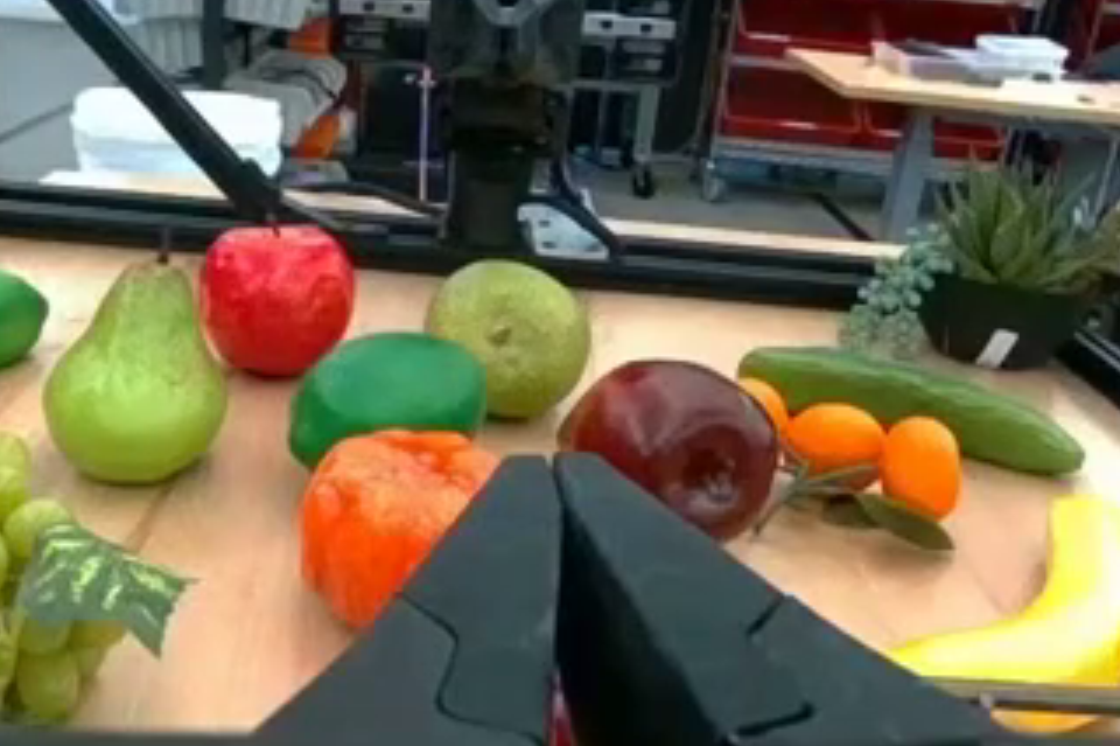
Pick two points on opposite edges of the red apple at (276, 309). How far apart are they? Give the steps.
Real span: about 7.3 cm
Edge pixels: (276, 229), (276, 376)
Span in the image = 376 - 229 = 147 px
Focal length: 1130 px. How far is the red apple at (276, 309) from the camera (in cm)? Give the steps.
Depth = focal length * real span / span in the image = 1130 * 7.3 / 147 = 56.1 cm
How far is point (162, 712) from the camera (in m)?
0.339
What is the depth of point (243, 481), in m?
0.476
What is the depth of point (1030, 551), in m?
0.472
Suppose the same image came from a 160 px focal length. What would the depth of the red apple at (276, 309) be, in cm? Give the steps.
Depth = focal length * real span / span in the image = 160 * 7.3 / 147 = 7.9 cm
